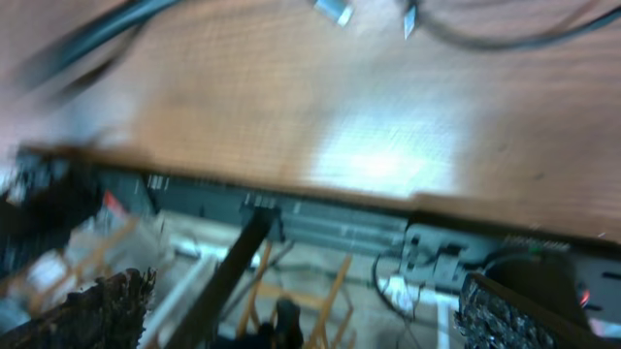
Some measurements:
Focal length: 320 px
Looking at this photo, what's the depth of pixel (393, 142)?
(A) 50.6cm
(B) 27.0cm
B
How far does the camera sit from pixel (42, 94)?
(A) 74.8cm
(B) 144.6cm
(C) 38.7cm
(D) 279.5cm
C
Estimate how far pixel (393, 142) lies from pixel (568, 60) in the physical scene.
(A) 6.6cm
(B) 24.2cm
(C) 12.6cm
C
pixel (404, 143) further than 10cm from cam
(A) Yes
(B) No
A
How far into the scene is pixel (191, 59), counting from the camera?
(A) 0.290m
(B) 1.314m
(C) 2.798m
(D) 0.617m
A
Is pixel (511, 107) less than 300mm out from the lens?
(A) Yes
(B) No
A
